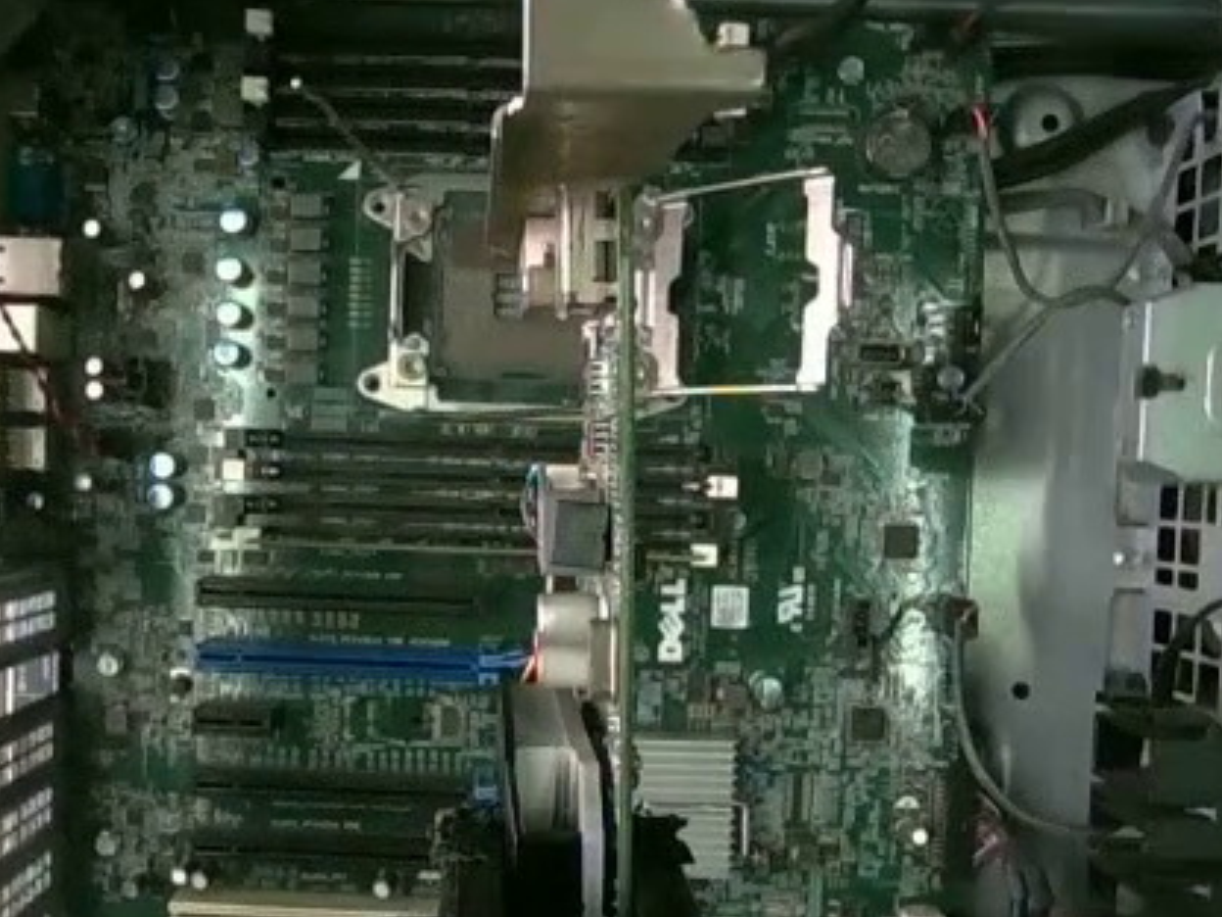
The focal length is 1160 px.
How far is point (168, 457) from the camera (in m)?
0.361
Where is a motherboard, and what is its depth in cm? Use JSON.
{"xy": [309, 457], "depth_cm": 36.5}
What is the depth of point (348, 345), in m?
0.365
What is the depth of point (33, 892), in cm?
35.1
